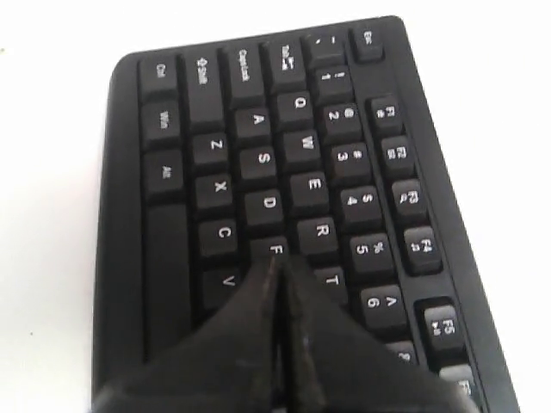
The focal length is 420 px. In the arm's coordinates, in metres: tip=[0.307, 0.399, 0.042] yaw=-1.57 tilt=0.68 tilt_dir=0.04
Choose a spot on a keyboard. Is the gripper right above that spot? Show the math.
Keyboard: pixel (289, 142)
Going straight down, the gripper lands at: (280, 314)
Error right in the picture ≈ 0.004 m
Error up in the picture ≈ 0.068 m
Picture right, in the arm's axes = (cos(yaw), sin(yaw)) = (cos(-1.57), sin(-1.57)) = (0.001, -1.000)
Picture up, in the arm's axes = (-sin(yaw), cos(yaw)) = (1.000, 0.001)
Move = error right * picture right + error up * picture up = 0.004 * (0.001, -1.000) + 0.068 * (1.000, 0.001) = (0.068, -0.004) m
New position = tip + move = (0.307, 0.399) + (0.068, -0.004) = (0.375, 0.395) m
Length of the move = sqrt(0.068^2 + (-0.004)^2) = 0.068 m
Lined up (within 0.02 m)? 0.068 >= 0.02, so no
